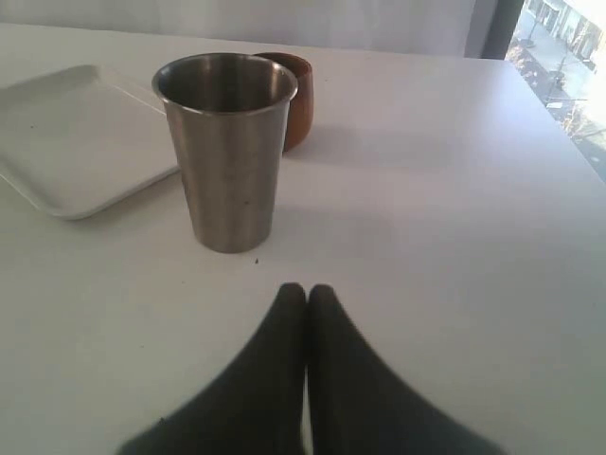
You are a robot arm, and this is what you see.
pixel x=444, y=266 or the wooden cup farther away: The wooden cup
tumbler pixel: x=228, y=153
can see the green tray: False
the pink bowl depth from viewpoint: No pink bowl visible
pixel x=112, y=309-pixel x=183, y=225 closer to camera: Pixel x=112, y=309
